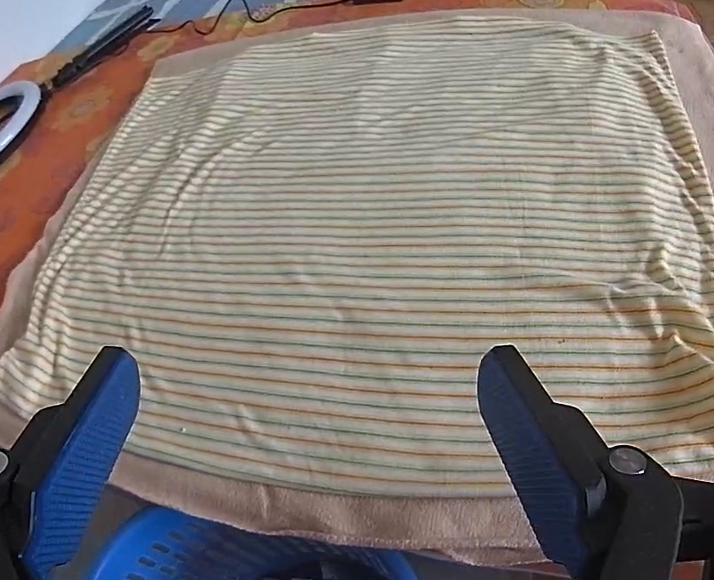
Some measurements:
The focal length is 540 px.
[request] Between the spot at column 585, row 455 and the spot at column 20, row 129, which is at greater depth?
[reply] the spot at column 20, row 129
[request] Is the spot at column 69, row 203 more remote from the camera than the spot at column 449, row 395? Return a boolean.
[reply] true
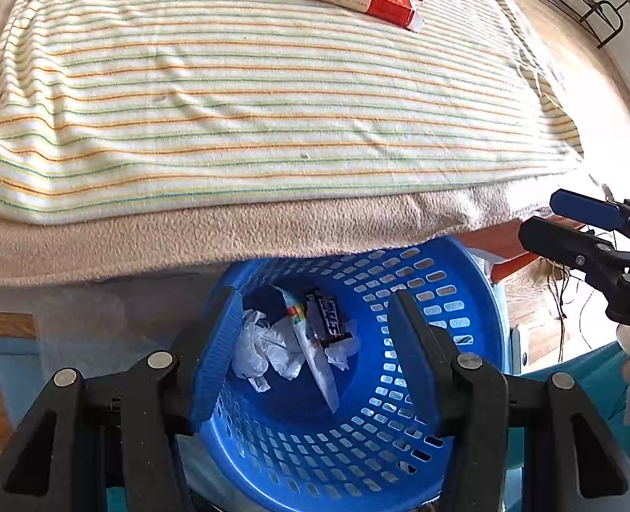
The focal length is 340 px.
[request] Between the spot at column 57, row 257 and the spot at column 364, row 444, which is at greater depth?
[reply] the spot at column 364, row 444
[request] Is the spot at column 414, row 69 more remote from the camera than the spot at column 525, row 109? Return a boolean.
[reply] false
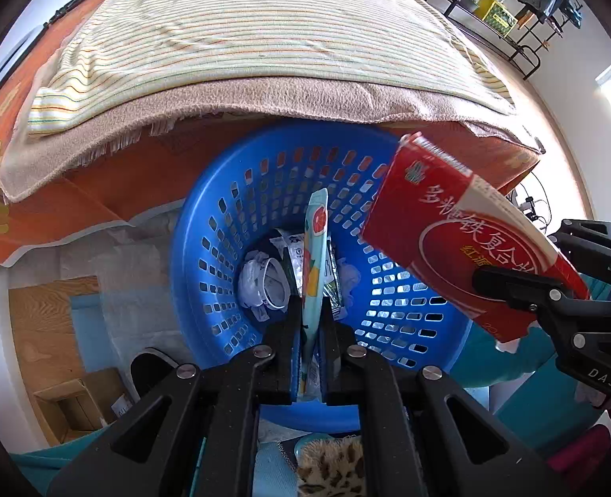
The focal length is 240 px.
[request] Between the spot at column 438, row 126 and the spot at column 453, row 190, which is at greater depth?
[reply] the spot at column 438, row 126
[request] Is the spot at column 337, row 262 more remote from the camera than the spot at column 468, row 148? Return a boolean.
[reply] true
